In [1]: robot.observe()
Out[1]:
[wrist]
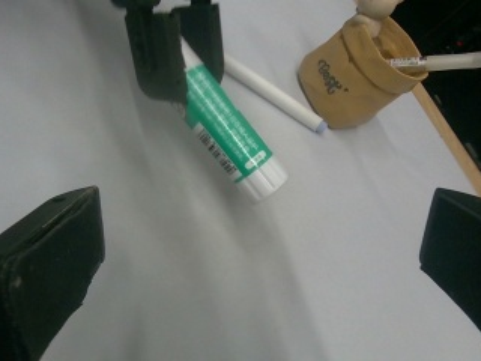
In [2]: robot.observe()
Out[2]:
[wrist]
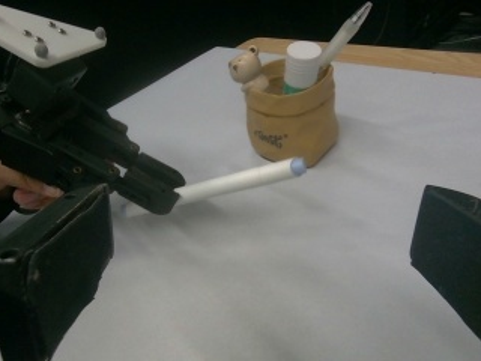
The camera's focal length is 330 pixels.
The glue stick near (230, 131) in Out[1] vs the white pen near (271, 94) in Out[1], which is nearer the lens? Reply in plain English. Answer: The glue stick is closer.
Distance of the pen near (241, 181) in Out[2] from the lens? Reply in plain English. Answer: Approximately 21.8 cm.
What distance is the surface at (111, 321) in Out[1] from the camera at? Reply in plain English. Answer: Depth: 15.0 cm.
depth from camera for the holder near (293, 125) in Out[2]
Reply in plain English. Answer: Approximately 27.2 cm.
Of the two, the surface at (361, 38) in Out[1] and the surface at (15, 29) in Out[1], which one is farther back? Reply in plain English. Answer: The surface at (361, 38) in Out[1] is further away.
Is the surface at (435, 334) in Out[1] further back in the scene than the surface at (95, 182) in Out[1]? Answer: Yes.
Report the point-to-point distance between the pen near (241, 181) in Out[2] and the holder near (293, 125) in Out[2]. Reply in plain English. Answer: Approximately 8.3 cm.
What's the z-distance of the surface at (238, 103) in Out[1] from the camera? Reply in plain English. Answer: Roughly 26.0 cm.
